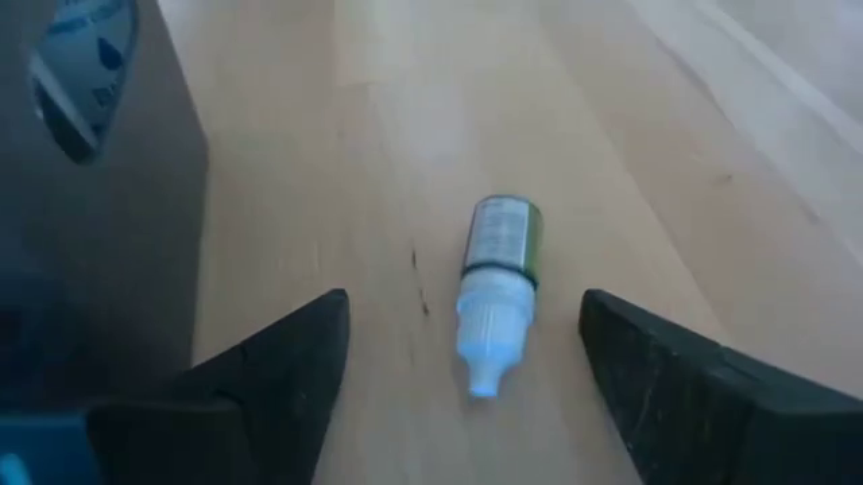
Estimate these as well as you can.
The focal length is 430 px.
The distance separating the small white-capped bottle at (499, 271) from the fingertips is 1.6 centimetres.
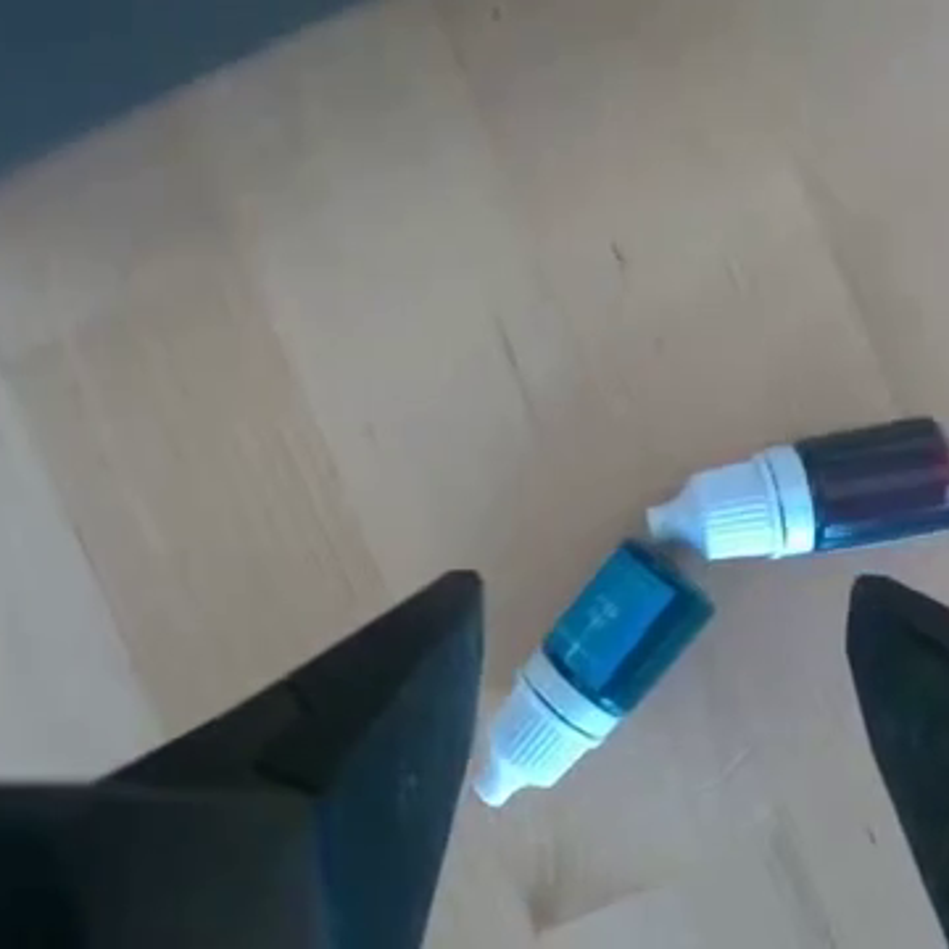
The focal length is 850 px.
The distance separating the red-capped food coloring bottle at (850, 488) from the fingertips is 3.7 centimetres.
